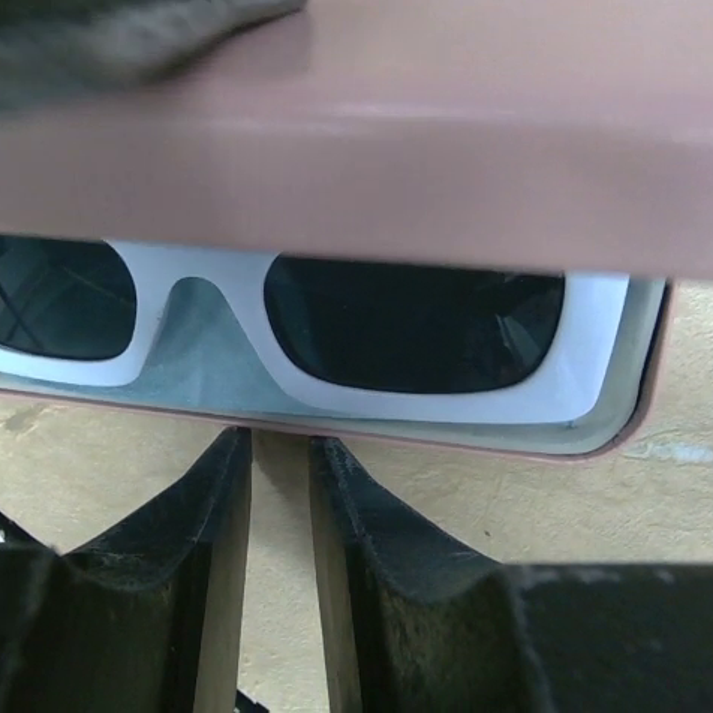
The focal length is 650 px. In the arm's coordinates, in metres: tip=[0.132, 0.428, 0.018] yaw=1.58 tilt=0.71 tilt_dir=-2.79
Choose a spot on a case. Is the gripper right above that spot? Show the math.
Case: pixel (647, 135)
Going straight down, the gripper lands at: (285, 466)
Error right in the image ~ 0.055 m
Error up in the image ~ 0.060 m
Image right, in the arm's axes = (cos(yaw), sin(yaw)) = (cos(1.58), sin(1.58)) = (-0.009, 1.000)
Image up, in the arm's axes = (-sin(yaw), cos(yaw)) = (-1.000, -0.009)
Move = error right * image right + error up * image up = 0.055 * (-0.009, 1.000) + 0.060 * (-1.000, -0.009) = (-0.060, 0.054) m
New position = tip + move = (0.132, 0.428) + (-0.060, 0.054) = (0.072, 0.482) m
Length of the move = sqrt((-0.060)**2 + 0.054**2) = 0.081 m
Lined up (within 0.02 m)? 0.081 >= 0.02, so no
